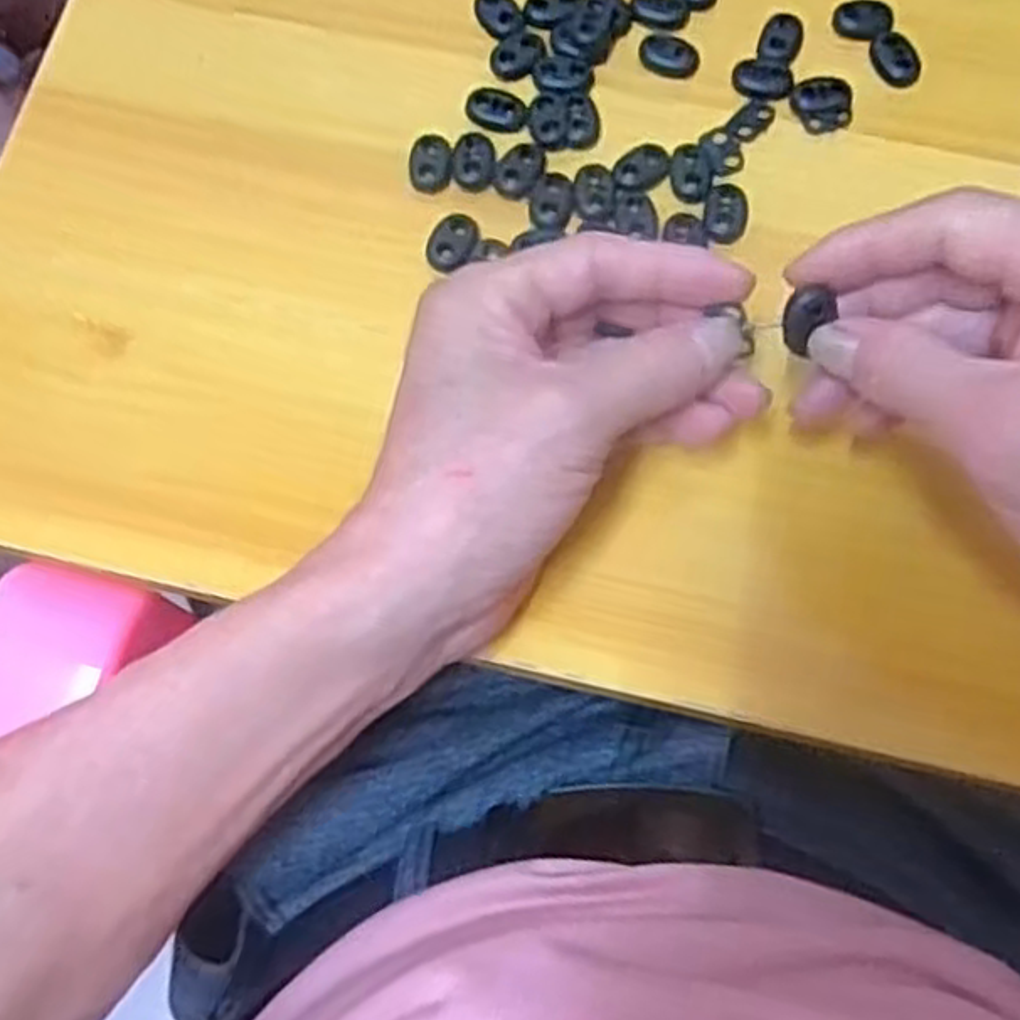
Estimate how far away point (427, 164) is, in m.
0.393
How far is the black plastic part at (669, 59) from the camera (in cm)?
40.6
